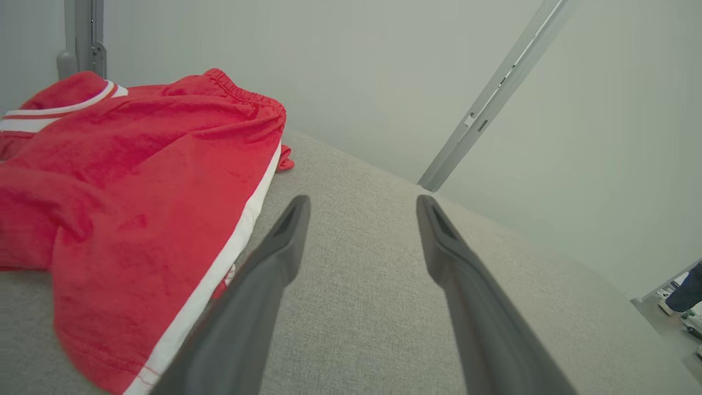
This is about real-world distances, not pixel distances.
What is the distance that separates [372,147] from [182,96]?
58.1 centimetres

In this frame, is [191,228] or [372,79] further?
[372,79]

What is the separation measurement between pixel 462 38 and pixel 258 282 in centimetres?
74.4

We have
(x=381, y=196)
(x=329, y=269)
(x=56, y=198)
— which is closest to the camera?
(x=56, y=198)

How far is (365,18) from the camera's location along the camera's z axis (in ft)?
2.042

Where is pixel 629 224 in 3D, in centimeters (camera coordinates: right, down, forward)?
(95.9, 12.0, 87.1)

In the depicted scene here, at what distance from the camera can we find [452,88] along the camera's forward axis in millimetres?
691

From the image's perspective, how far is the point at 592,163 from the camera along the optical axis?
2.523 ft

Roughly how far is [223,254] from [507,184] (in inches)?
34.07

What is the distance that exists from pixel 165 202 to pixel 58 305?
0.079 m

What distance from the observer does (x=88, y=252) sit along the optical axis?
0.488 feet

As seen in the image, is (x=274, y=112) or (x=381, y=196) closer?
(x=274, y=112)

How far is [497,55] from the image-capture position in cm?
64.6

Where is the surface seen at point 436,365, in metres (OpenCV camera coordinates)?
(0.076, 0.154, 0.230)

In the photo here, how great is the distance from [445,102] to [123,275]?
73.8 cm

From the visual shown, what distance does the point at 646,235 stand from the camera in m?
0.888

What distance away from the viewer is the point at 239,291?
65 mm

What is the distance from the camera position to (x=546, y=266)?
0.476m

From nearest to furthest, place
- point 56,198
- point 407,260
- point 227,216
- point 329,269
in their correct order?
1. point 56,198
2. point 227,216
3. point 329,269
4. point 407,260

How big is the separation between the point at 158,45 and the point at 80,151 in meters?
0.666

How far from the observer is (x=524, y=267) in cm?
42.8

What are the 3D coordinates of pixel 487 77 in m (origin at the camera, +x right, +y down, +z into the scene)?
(0.353, -0.287, 0.674)

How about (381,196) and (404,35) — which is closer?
(381,196)
